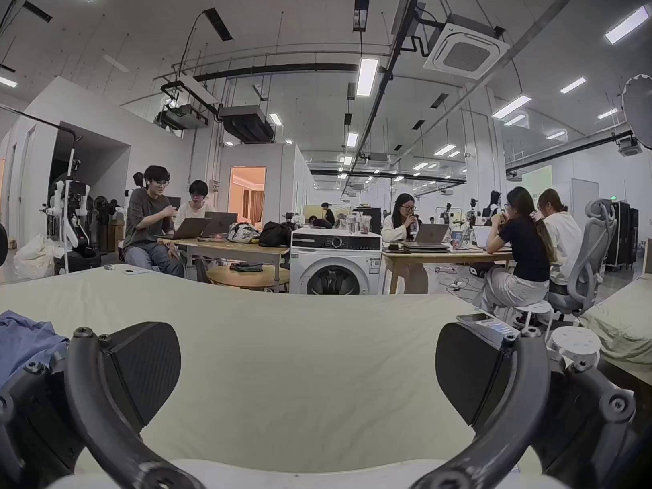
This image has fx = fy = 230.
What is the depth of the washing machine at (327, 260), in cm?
150.3
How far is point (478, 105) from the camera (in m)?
5.130
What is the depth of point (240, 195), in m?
6.675
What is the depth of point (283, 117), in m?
8.359
